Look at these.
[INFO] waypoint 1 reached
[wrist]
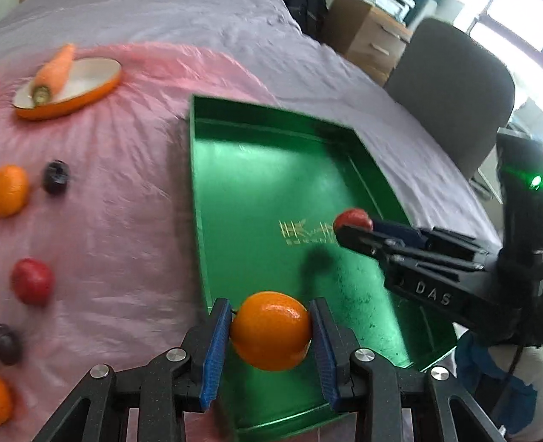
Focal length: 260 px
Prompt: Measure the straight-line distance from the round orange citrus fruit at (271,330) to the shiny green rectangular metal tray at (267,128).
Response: Around 26.2 cm

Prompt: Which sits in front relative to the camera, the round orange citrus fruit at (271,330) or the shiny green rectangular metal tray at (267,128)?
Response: The round orange citrus fruit

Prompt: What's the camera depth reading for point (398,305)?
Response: Around 22.8 cm

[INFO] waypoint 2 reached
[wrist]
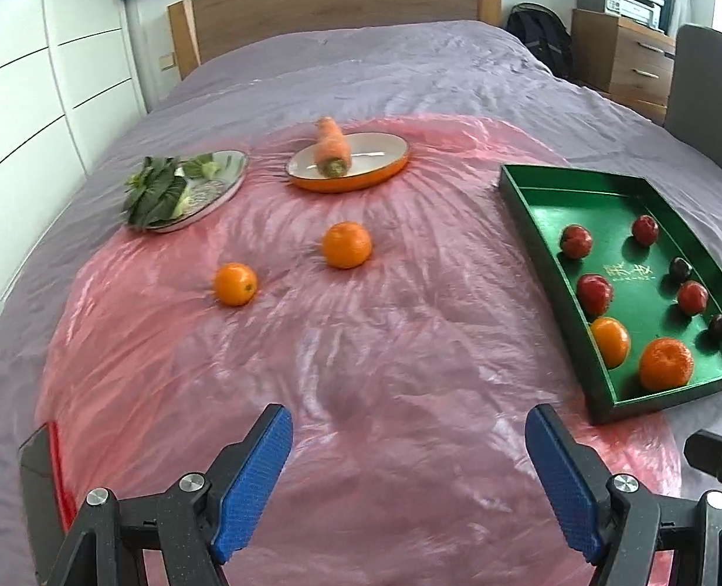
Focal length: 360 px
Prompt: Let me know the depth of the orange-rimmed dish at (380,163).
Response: Around 45.8 cm

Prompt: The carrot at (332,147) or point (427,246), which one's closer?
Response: Point (427,246)

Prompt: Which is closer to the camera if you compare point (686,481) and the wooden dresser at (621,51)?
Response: Point (686,481)

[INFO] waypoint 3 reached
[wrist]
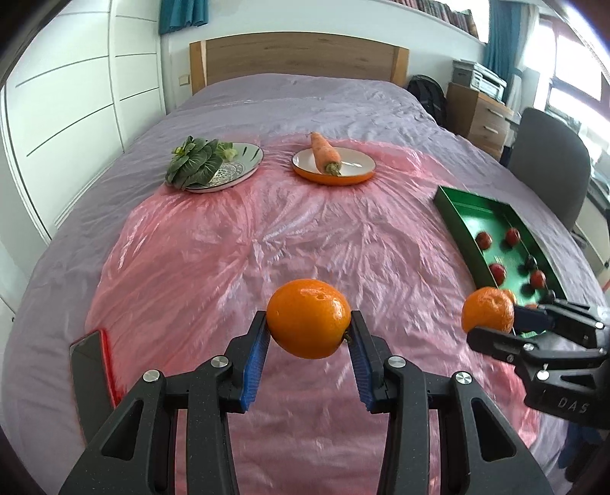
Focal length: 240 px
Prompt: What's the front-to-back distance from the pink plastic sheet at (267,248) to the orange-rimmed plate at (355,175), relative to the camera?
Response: Around 11.0 cm

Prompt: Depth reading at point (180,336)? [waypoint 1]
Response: Around 14.6 cm

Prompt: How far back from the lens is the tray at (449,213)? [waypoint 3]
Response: Around 33.0 cm

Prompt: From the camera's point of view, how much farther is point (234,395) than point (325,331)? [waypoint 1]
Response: Around 4.6 cm

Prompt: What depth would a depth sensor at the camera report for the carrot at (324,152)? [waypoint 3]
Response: Around 40.7 cm

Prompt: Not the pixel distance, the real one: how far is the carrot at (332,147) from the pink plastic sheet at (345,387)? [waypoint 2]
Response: Around 31.4 cm

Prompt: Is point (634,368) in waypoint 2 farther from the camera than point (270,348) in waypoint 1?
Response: Yep

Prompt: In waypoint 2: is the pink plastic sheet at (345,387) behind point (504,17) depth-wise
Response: Nope

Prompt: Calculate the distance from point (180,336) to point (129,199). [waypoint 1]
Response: Around 11.2 cm

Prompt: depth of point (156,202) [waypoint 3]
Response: Around 32.3 cm

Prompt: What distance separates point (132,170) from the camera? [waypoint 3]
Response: Around 43.8 cm

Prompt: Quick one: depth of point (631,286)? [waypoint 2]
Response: Around 26.7 cm

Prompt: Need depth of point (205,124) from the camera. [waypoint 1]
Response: Around 27.5 cm

